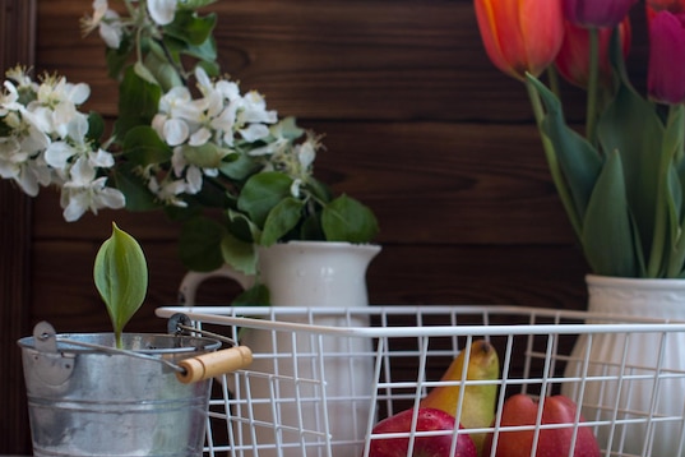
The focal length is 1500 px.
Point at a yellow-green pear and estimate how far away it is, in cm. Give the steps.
Location: (471, 392)
Opposite edges: (477, 452), (478, 340)
Apparent size = √((478 − 477)² + (452 − 340)²) = 112 px
Real size ≈ 7.9 cm
Distance = focal length × real size ÷ apparent size = 1500 × 7.9 ÷ 112 = 105.8 cm
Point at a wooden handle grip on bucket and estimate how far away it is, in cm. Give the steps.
Location: (214, 364)
Opposite edges: (177, 374), (251, 352)
Apparent size = √((251 − 177)² + (374 − 352)²) = 77 px
Real size ≈ 4.4 cm
Distance = focal length × real size ÷ apparent size = 1500 × 4.4 ÷ 77 = 85.7 cm
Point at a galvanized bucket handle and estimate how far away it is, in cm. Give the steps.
Location: (179, 368)
Opposite edges: (33, 337), (250, 360)
Apparent size = √((250 − 33)² + (360 − 337)²) = 218 px
Real size ≈ 12.5 cm
Distance = focal length × real size ÷ apparent size = 1500 × 12.5 ÷ 218 = 86.0 cm
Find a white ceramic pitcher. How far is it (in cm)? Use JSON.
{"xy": [305, 369], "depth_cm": 110.3}
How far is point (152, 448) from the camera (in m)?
0.875
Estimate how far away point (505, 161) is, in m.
1.275
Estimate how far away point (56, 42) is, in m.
1.269
